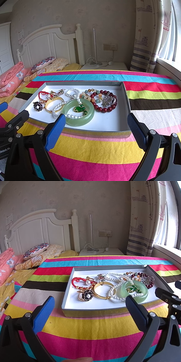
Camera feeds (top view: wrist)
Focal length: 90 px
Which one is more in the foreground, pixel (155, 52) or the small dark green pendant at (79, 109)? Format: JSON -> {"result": "small dark green pendant at (79, 109)"}
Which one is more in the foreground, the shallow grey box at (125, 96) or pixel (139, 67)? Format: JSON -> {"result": "shallow grey box at (125, 96)"}
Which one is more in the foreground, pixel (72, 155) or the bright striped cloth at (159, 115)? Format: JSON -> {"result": "pixel (72, 155)"}
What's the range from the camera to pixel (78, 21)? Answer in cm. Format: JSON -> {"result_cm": 84.7}
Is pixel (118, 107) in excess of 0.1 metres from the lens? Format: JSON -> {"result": true}
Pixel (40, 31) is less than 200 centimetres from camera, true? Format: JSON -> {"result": true}
